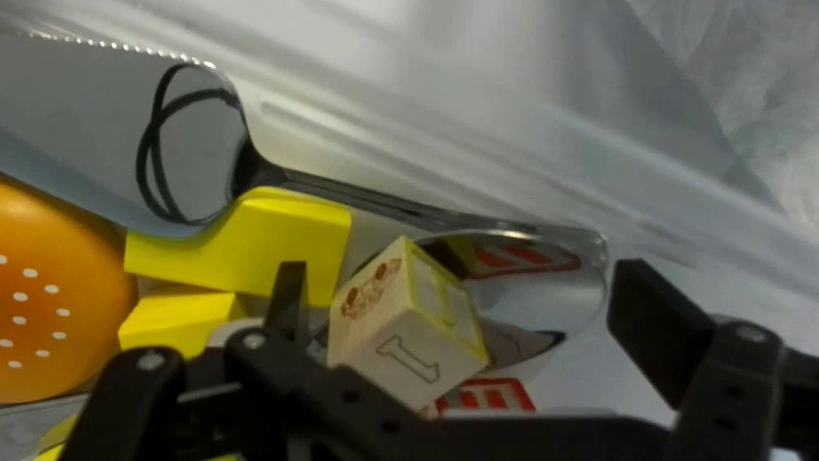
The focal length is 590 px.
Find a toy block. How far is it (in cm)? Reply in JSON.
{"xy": [398, 326], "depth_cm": 15.2}
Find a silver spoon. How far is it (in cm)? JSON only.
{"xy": [550, 293], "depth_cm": 18.5}
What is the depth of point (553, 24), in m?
0.172
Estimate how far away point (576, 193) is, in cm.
19.1
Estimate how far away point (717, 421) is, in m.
0.085
